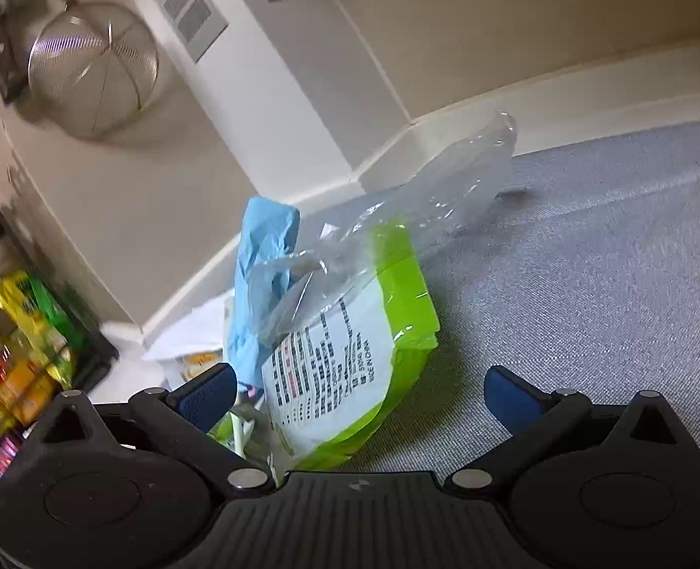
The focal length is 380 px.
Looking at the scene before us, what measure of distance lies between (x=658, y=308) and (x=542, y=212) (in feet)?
0.386

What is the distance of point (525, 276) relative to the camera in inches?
7.66

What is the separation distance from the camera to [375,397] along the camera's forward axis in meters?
0.121

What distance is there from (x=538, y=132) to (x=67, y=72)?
515 mm

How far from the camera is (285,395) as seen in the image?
15.4 cm

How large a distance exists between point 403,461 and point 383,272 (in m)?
0.080

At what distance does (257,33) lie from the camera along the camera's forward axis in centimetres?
31.4

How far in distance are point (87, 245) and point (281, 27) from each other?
299 millimetres

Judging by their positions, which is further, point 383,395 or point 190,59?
point 190,59

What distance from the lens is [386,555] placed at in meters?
0.040

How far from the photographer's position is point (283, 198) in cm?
45.8

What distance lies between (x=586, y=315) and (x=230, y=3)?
0.409 metres

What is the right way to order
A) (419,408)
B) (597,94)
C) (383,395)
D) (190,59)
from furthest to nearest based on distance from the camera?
(190,59), (597,94), (419,408), (383,395)

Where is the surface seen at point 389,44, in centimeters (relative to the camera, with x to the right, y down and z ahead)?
(4.6, -29.3, 39.9)

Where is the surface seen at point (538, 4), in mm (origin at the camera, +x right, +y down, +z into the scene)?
(193, -290, 279)

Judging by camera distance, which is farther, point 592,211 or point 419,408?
point 592,211

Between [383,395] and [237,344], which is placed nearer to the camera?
[383,395]

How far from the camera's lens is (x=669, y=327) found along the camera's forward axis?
0.377 feet

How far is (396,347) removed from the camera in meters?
0.123

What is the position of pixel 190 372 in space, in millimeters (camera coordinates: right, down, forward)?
(-120, 66, 263)

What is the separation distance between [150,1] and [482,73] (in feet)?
1.377

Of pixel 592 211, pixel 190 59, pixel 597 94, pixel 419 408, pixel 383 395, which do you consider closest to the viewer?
pixel 383 395

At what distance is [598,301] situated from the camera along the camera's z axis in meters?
0.151
